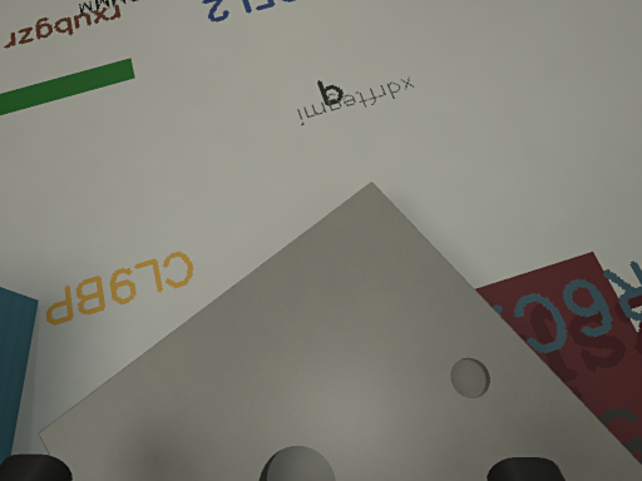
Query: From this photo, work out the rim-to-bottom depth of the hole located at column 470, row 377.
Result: About 0.4 centimeters.
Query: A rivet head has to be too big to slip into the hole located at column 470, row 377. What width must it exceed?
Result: About 0.9 centimeters.
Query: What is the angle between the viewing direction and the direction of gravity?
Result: About 20 deg.
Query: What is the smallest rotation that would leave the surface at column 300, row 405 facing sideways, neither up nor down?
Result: About 90 deg.
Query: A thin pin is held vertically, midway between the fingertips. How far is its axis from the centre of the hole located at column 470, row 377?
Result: About 4.7 centimeters.
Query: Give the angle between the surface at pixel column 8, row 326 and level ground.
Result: About 90 deg.
